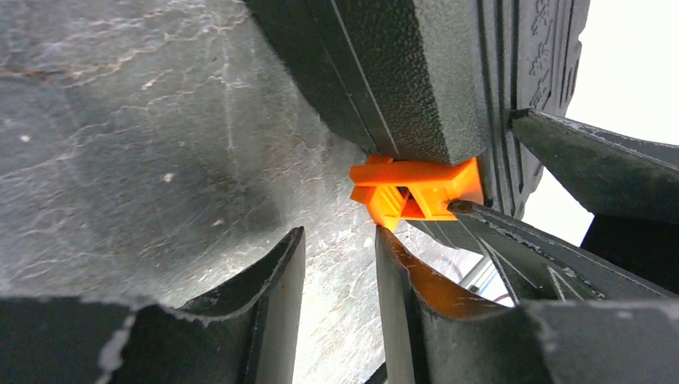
does the gripper's pointing line pass within 2 cm of the latch
(Y/N) -> N
Give the horizontal offset in the image from the fingertips to the case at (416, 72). (Unit: centimetres) A rough figure will do. Tell me briefly. -> That's 2 cm right.
